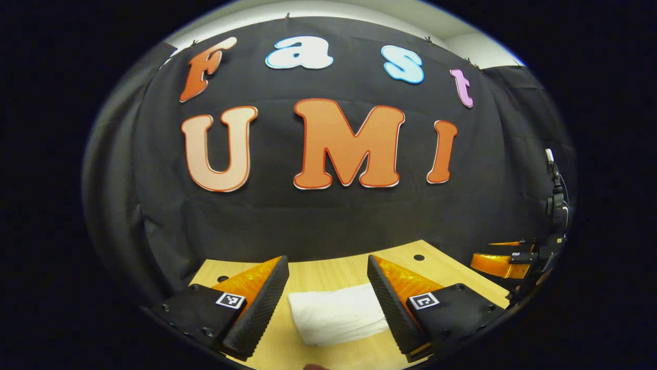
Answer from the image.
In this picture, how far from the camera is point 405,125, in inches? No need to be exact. 21 in
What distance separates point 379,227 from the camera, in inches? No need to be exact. 25 in
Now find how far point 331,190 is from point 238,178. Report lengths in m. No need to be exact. 0.31 m
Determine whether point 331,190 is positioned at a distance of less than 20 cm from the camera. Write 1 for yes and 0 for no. 0
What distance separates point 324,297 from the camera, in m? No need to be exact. 0.44 m
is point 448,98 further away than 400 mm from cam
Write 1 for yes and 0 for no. 1
